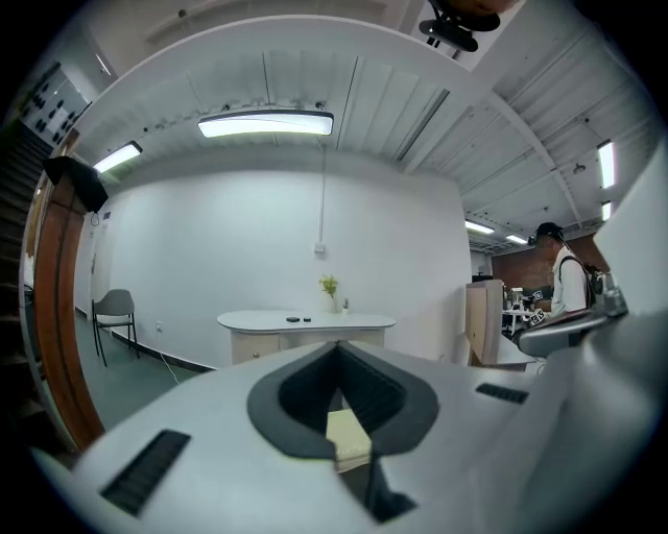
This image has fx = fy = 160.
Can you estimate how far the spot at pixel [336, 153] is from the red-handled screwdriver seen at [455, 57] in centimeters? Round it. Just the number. red-handled screwdriver not found
Tell me how far it is between the spot at pixel [381, 159] and the spot at pixel [398, 304]. (in centimeters) Round it. Just the number. 181
Point to the dressing table, then give the depth in centimeters. [306, 321], 99cm
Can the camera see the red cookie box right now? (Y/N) N
